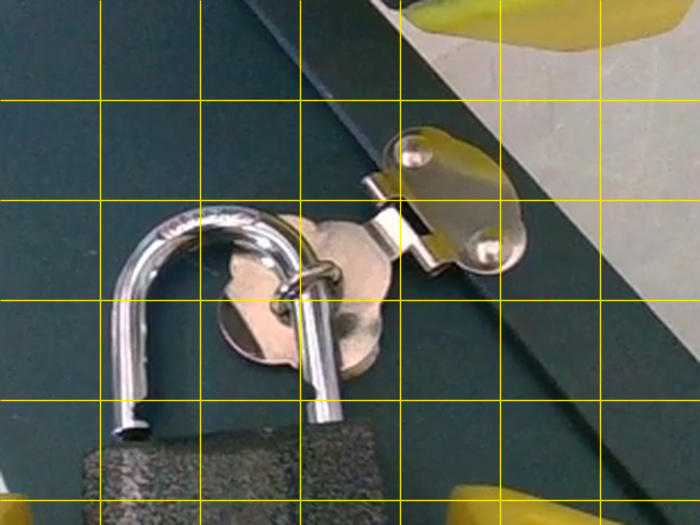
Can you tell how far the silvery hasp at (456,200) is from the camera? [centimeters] 11.3
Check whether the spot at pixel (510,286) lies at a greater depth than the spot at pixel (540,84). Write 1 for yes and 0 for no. 0
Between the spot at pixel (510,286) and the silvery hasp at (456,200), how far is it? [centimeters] 1.3
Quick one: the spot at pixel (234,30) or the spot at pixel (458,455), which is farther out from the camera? spot at pixel (234,30)
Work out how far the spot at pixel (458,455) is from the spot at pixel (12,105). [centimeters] 8.0
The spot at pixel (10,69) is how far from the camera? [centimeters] 12.9
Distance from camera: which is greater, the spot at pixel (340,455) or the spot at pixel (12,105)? spot at pixel (12,105)
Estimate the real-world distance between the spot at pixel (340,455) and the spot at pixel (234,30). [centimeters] 6.9
